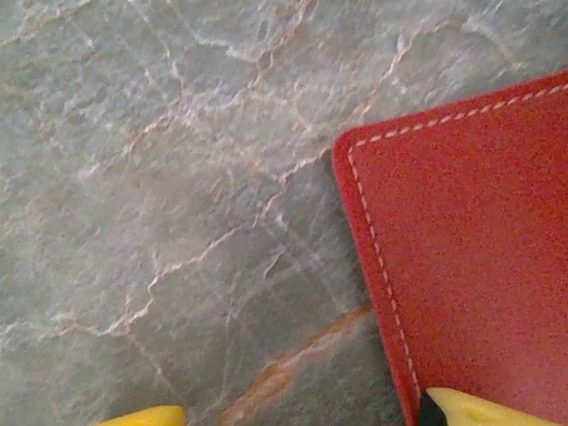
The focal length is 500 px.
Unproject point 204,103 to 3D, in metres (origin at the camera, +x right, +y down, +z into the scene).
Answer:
(-0.016, -0.022, 0.102)

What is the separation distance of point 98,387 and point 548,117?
108 mm

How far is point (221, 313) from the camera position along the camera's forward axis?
0.332ft

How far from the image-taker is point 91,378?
0.330 feet

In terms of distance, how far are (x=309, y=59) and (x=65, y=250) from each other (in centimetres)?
6.3

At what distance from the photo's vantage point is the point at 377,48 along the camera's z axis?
0.339 ft

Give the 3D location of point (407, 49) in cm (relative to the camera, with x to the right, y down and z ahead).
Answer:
(2.6, -3.4, 10.3)

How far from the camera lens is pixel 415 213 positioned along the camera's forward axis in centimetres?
10.0

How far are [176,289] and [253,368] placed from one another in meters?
0.023

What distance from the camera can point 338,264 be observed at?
0.335 feet

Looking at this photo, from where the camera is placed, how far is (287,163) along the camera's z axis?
102mm

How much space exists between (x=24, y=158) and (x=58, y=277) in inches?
0.98

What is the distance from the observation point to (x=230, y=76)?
0.103 metres

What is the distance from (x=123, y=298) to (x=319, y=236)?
0.042 meters

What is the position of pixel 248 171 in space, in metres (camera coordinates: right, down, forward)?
(-0.007, -0.008, 0.102)

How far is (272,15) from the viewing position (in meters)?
0.103

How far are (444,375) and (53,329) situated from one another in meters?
0.080

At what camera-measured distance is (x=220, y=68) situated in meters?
0.103
